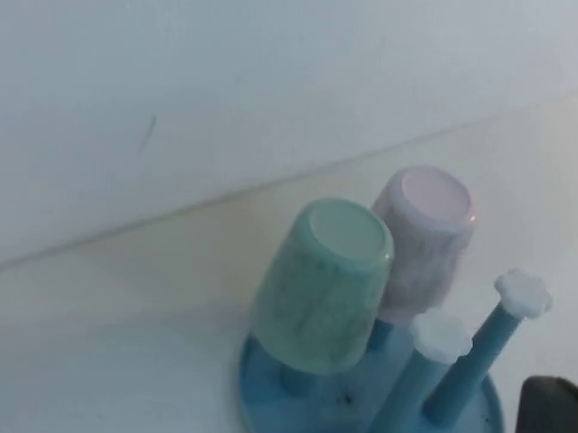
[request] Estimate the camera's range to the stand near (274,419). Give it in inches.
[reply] 19.4
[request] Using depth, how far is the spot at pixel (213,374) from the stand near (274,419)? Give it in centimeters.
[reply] 5.4
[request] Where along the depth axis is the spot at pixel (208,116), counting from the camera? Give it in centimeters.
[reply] 55.0
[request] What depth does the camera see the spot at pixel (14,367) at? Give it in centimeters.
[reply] 47.9
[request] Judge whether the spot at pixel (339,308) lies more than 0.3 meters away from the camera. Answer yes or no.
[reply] Yes.
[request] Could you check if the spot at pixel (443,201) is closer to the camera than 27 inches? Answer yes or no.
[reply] Yes.
